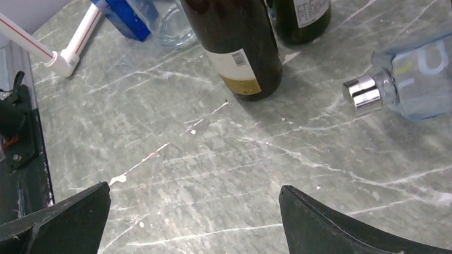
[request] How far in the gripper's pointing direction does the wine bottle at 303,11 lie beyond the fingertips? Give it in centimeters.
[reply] ~25.4 centimetres
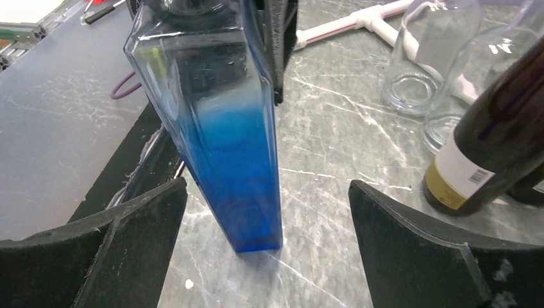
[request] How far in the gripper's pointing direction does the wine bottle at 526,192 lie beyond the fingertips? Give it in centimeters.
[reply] ~9.2 centimetres
